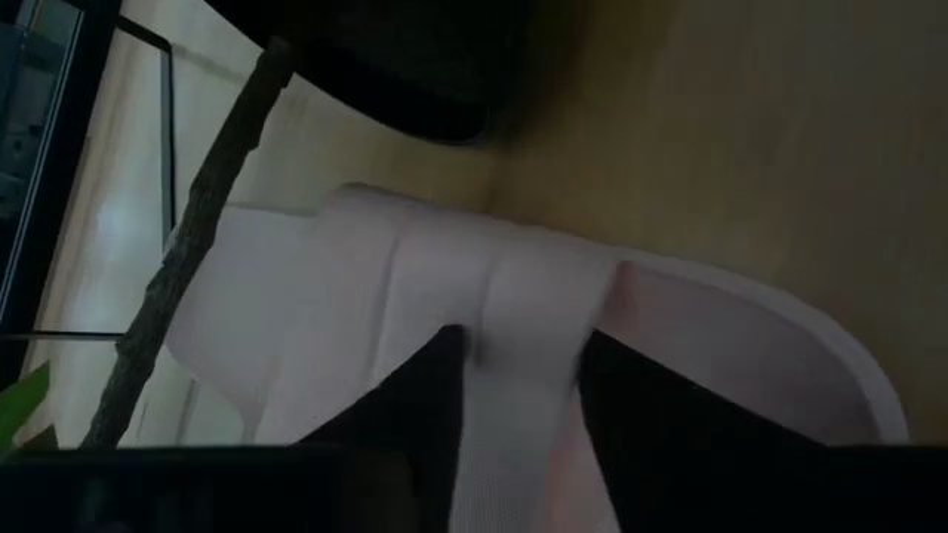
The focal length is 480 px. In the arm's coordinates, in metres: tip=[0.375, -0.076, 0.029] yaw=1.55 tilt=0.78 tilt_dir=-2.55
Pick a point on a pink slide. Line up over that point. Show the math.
Pink slide: at (504, 320)
Spot straight below the gripper: (526, 355)
Error right in the picture ≈ -0.004 m
Error up in the picture ≈ 0.009 m
Picture right, in the arm's axes = (cos(yaw), sin(yaw)) = (cos(1.55), sin(1.55)) = (0.021, 1.000)
Picture up, in the arm's axes = (-sin(yaw), cos(yaw)) = (-1.000, 0.021)
Move = error right × picture right + error up × picture up = -0.004 × (0.021, 1.000) + 0.009 × (-1.000, 0.021) = (-0.009, -0.004) m
New position = tip + move = (0.375, -0.076) + (-0.009, -0.004) = (0.366, -0.080) m
Length of the move = √((-0.009)² + (-0.004)²) = 0.010 m
Lined up to begin with (within 0.02 m)? 0.010 < 0.02, so yes
